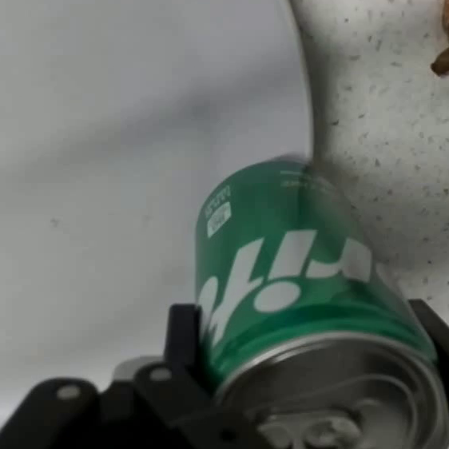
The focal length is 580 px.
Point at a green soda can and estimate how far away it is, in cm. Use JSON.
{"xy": [317, 345], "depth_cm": 12.6}
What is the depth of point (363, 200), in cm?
23.3
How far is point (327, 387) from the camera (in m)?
0.133
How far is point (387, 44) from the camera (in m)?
0.202
